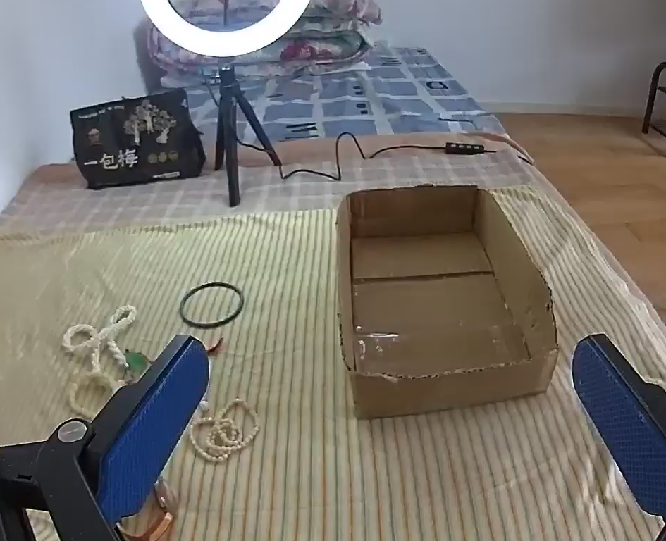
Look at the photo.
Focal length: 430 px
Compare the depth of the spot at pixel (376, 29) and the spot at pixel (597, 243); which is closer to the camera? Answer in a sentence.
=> The nearer to the camera, of the spot at pixel (376, 29) and the spot at pixel (597, 243), is the spot at pixel (597, 243).
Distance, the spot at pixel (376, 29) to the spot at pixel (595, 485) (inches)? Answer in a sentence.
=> The direct distance between the spot at pixel (376, 29) and the spot at pixel (595, 485) works out to 69.2 in.
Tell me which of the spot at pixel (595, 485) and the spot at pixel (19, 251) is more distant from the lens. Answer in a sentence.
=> When the spot at pixel (595, 485) and the spot at pixel (19, 251) are compared by camera distance, the farther is the spot at pixel (19, 251).
